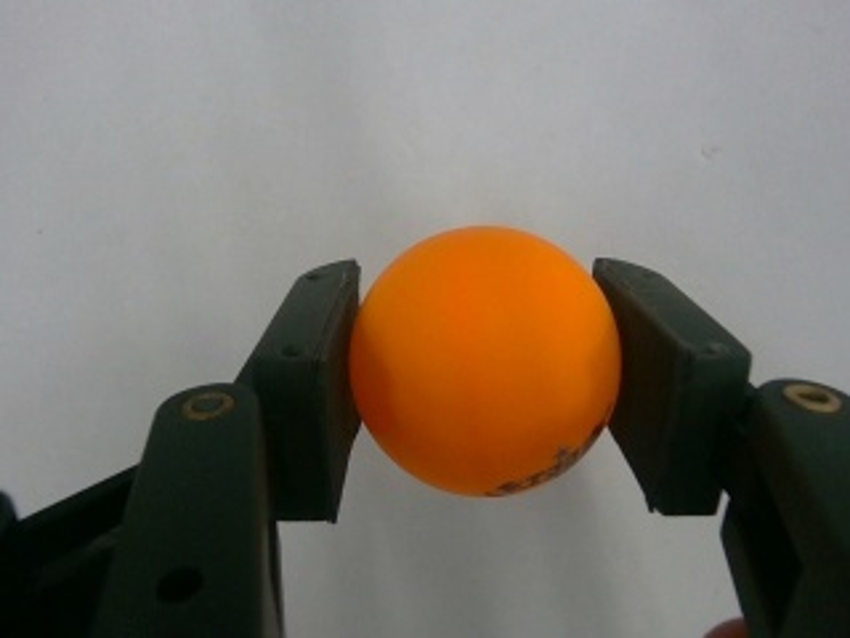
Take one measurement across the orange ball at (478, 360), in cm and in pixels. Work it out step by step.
Actual size: about 4.1 cm
Endpoints: (351, 360), (620, 360)
Size in the image = 620 - 351 = 269 px
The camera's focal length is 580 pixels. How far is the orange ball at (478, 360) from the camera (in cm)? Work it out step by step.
Distance from the camera = focal length * actual size / size in the image = 580 * 4.1 / 269 = 8.8 cm
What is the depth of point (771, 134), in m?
0.143
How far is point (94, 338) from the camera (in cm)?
15.7
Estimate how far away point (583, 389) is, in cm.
8.4
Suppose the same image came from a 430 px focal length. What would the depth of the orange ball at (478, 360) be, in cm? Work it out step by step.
Distance from the camera = focal length * actual size / size in the image = 430 * 4.1 / 269 = 6.6 cm
